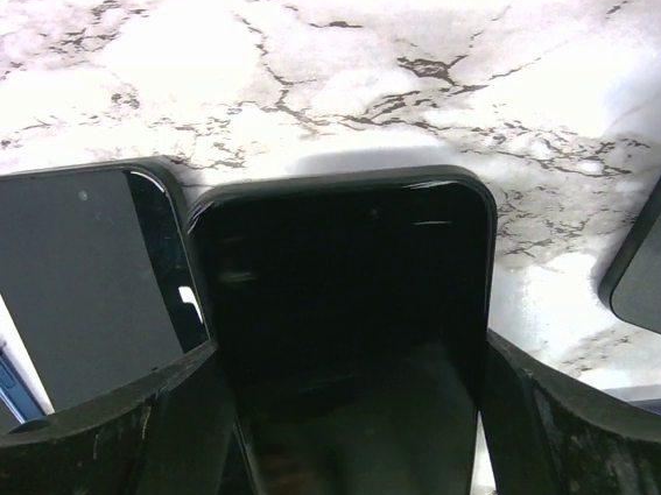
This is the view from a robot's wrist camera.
fingertips → the phone at 347,281 (mm) = 31
